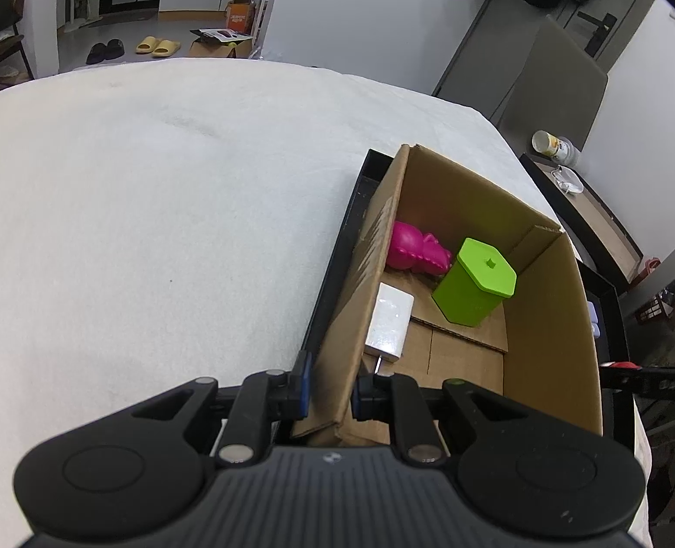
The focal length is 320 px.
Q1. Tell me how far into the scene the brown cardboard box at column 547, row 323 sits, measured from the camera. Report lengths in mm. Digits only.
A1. 202

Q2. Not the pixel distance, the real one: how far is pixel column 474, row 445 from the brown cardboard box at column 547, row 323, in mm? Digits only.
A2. 189

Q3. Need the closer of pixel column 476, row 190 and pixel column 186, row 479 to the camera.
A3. pixel column 186, row 479

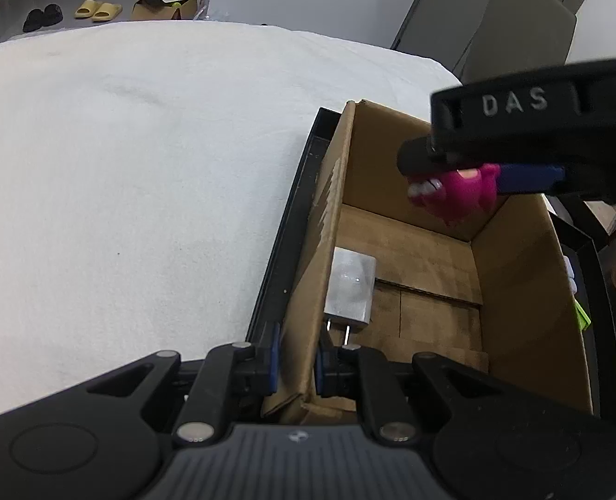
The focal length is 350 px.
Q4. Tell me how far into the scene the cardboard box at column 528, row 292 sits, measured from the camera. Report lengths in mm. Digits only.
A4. 192

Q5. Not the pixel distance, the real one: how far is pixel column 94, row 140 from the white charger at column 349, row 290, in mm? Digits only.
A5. 245

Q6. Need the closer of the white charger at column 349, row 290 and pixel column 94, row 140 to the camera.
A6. white charger at column 349, row 290

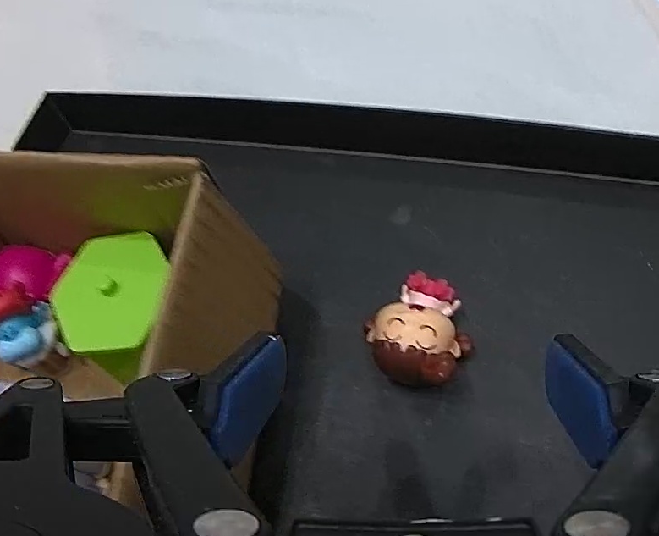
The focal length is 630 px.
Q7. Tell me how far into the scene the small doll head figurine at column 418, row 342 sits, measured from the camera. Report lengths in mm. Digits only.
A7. 226

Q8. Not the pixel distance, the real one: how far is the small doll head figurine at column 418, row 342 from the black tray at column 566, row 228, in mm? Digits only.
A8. 91

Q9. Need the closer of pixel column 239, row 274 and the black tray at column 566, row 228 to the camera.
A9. pixel column 239, row 274

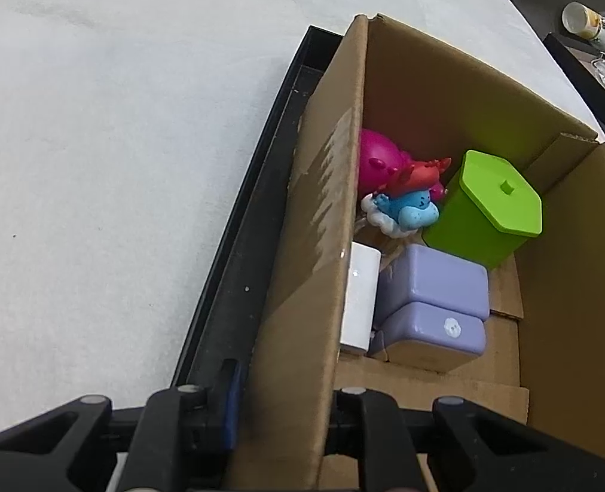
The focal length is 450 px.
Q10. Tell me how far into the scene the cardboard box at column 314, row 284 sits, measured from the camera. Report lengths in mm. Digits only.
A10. 122

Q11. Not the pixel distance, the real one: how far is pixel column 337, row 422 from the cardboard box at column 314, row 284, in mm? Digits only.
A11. 39

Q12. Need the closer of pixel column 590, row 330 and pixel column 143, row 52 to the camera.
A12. pixel column 590, row 330

